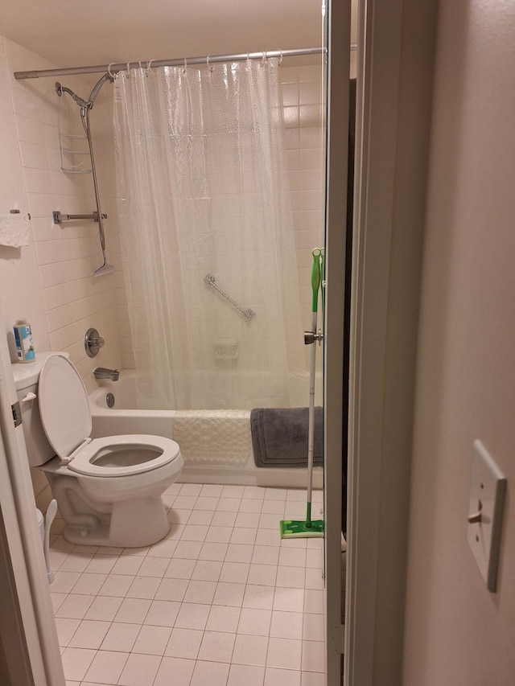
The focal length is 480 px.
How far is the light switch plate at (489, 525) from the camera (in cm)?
45.4
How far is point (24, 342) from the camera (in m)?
2.113
